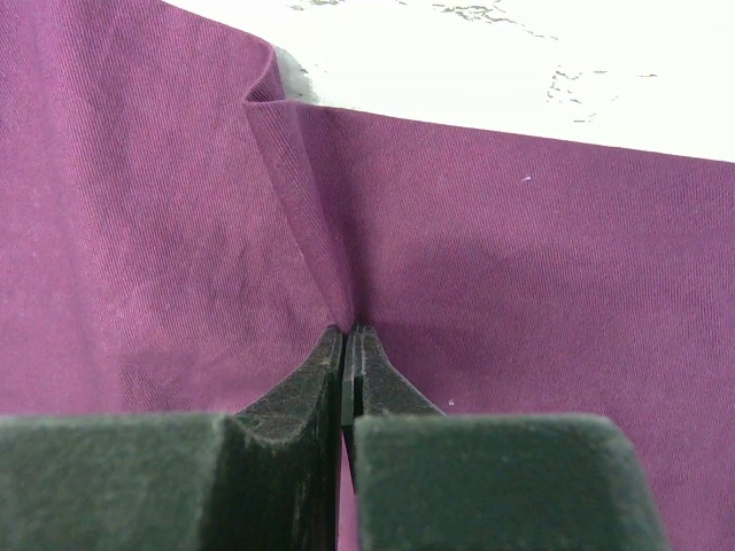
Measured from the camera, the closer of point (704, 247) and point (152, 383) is point (704, 247).
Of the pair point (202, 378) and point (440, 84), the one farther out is point (202, 378).
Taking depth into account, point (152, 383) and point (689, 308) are 17.5 cm apart.
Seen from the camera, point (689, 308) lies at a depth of 13.7 cm.
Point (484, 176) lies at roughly 13.2 cm from the camera.
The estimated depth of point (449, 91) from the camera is 12.5 cm.
